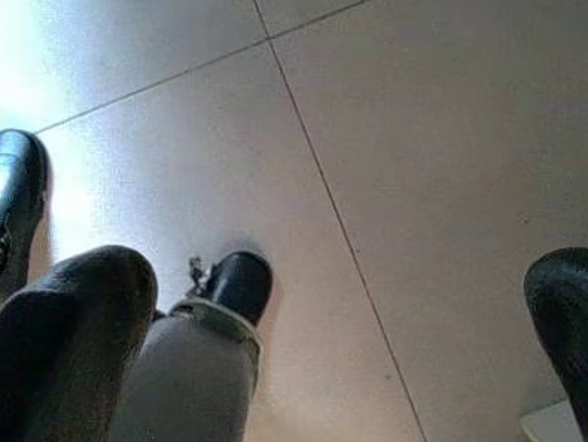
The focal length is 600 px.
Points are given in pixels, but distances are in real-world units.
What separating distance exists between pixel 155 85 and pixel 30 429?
0.602m

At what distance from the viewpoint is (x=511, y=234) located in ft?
2.089

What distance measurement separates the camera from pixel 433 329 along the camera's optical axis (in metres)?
0.650

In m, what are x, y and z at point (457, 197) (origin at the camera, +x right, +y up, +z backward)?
(0.172, 0.025, -0.634)

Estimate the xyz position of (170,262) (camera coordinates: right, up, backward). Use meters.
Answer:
(-0.133, -0.044, -0.648)

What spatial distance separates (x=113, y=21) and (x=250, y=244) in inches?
10.69

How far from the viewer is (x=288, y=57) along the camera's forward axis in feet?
2.042

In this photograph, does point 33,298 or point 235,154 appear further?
point 235,154

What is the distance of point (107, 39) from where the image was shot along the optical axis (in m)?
0.625

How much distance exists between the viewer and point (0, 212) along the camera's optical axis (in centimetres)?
61.5

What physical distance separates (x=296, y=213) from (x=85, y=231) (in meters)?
0.227

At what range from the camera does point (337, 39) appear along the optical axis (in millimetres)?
620

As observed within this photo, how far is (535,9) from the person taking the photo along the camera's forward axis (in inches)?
24.21

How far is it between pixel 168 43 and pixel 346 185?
0.235 meters

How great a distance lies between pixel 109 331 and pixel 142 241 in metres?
0.583

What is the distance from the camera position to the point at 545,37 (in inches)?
24.31

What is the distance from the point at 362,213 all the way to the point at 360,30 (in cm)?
18.9

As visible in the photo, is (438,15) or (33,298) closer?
(33,298)

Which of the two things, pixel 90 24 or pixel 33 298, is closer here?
pixel 33 298

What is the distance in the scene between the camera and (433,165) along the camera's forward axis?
63.1 cm

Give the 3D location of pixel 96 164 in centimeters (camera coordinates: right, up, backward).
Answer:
(-21.0, 6.0, -64.0)
